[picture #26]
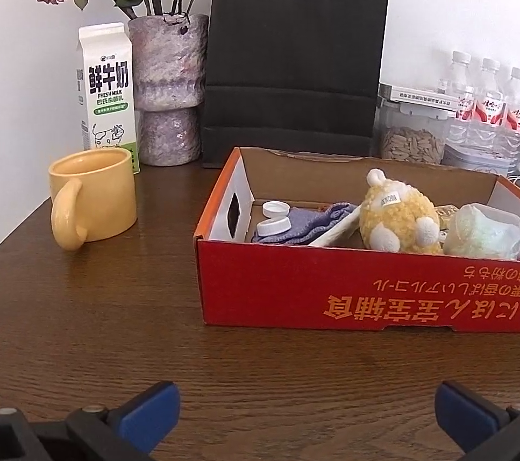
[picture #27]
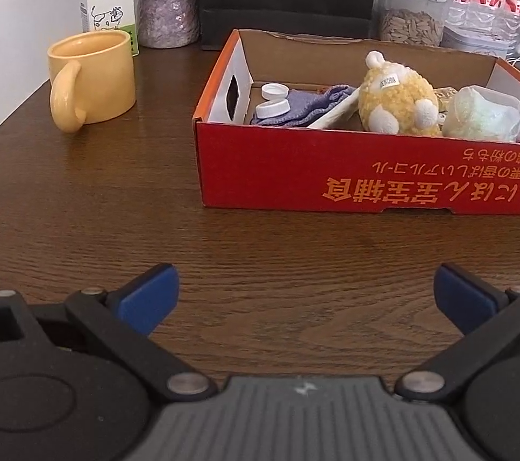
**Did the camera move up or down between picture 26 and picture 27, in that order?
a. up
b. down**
b

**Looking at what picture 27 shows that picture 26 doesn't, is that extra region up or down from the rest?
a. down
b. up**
a

